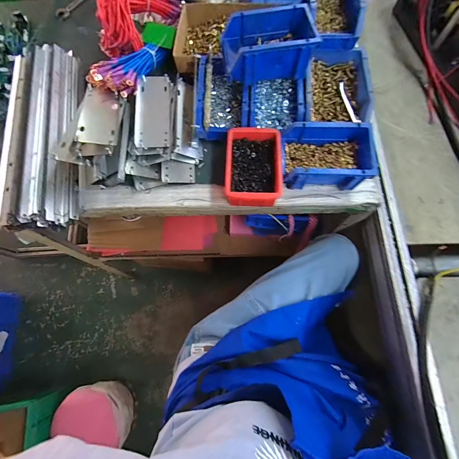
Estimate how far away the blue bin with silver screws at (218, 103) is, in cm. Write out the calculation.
Opposite edges: (219, 57), (217, 140)
Real size: about 16.9 cm
Apparent size = sqrt((219 - 217)^2 + (140 - 57)^2) = 83 px
Focal length: about 250 px
Distance = focal length * real size / apparent size = 250 * 16.9 / 83 = 50.9 cm
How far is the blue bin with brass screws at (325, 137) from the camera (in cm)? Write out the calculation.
Opposite edges: (285, 171), (377, 171)
Real size: about 17.1 cm
Apparent size = 377 - 285 = 92 px
Distance = focal length * real size / apparent size = 250 * 17.1 / 92 = 46.5 cm
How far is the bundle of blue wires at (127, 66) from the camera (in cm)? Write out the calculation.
Opposite edges: (86, 81), (168, 52)
Real size: about 18.3 cm
Apparent size = sqrt((168 - 86)^2 + (81 - 52)^2) = 87 px
Distance = focal length * real size / apparent size = 250 * 18.3 / 87 = 52.6 cm
